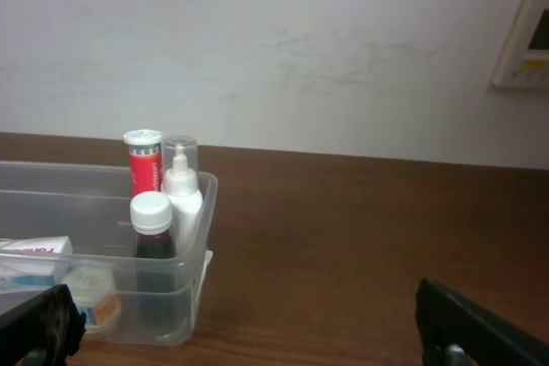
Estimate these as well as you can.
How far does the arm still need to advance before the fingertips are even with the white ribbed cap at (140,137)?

about 8.2 inches

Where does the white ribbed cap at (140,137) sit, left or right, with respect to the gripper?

left

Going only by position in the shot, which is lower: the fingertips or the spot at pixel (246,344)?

the spot at pixel (246,344)

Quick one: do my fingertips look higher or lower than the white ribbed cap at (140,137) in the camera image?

lower

